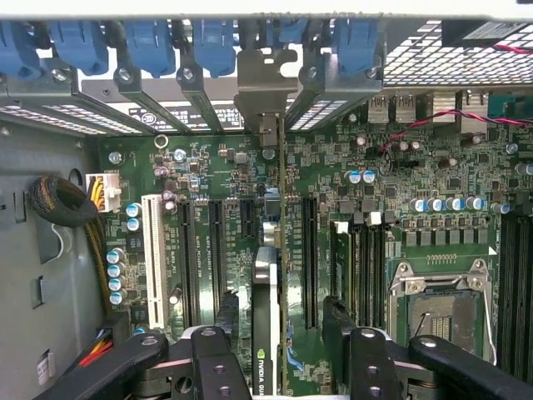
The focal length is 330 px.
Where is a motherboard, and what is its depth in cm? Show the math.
Position in the image: (393, 231)
Edge pixels: (109, 274), (511, 242)
Size in pixels = sqrt((511 - 109)^2 + (274 - 242)^2) = 403 px
Actual size: about 27.9 cm
Depth = focal length * actual size / size in pixels = 330 * 27.9 / 403 = 22.8 cm
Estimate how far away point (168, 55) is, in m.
0.096
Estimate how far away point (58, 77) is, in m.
0.103
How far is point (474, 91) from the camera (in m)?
0.191
